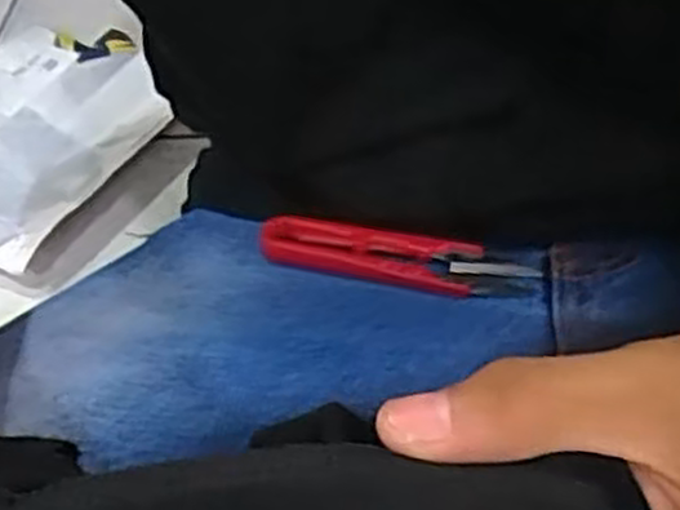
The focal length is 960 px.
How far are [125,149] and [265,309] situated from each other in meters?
0.300

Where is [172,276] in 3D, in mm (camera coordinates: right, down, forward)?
(-63, 8, 372)

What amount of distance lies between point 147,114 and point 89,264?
109mm

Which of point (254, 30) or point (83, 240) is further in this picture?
point (83, 240)

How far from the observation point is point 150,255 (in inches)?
15.29

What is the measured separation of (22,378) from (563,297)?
19.0cm

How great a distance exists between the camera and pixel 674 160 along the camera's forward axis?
0.324m

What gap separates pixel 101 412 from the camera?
323 millimetres

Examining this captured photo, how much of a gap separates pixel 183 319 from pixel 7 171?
0.323 m

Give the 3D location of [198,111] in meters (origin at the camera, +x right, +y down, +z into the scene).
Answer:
(-0.065, -0.066, 0.454)

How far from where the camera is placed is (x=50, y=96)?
0.673 meters

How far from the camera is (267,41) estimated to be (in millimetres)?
430

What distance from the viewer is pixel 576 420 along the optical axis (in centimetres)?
20.7

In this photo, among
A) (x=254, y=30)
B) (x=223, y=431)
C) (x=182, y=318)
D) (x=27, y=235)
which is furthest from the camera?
(x=27, y=235)

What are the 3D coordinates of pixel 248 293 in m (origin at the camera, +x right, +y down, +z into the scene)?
(-0.033, 0.014, 0.356)

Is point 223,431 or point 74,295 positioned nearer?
point 223,431

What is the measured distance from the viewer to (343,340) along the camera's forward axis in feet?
1.075

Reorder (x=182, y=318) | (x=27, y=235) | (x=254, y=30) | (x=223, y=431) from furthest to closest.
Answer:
(x=27, y=235) → (x=254, y=30) → (x=182, y=318) → (x=223, y=431)

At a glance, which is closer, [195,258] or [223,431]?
[223,431]

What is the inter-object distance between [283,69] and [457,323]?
155mm

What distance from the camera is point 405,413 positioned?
0.213m

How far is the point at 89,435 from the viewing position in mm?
317
